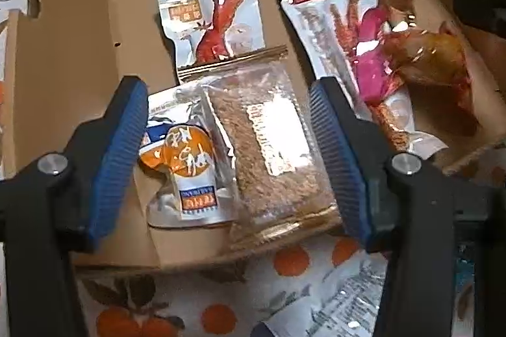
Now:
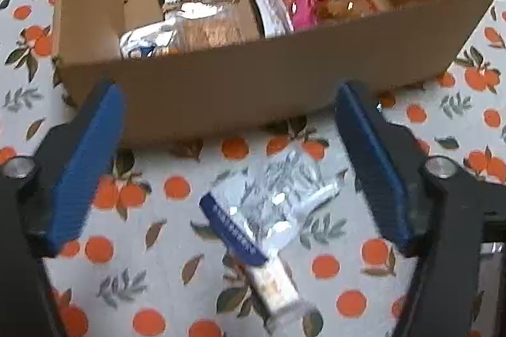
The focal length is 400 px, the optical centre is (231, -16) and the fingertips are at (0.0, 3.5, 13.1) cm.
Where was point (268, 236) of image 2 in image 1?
out of view
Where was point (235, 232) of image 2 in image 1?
out of view
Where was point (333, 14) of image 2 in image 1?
[413, 59]
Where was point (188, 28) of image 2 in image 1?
[218, 103]
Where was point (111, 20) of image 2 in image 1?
[97, 81]
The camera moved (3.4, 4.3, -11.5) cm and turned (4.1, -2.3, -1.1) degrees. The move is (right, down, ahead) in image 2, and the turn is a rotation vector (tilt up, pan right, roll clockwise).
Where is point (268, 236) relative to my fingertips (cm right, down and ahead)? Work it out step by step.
Same point in image 1: out of view, so can't triangulate
Depth ≈ 21.9 cm
Right of the camera ≈ 2.4 cm
Down from the camera ≈ 16.1 cm
Offset = (right, down, depth) - fingertips = (2.4, 16.1, 21.9) - (0.0, 3.5, 13.1) = (2.4, 12.6, 8.8) cm
Between the fingers? no
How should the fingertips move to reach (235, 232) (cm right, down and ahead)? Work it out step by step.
Same point in image 1: out of view, so can't triangulate
Depth ≈ 22.8 cm
Right of the camera ≈ 0.3 cm
Down from the camera ≈ 16.4 cm
Offset = (right, down, depth) - fingertips = (0.3, 16.4, 22.8) - (0.0, 3.5, 13.1) = (0.3, 12.9, 9.7) cm
Between the fingers? no
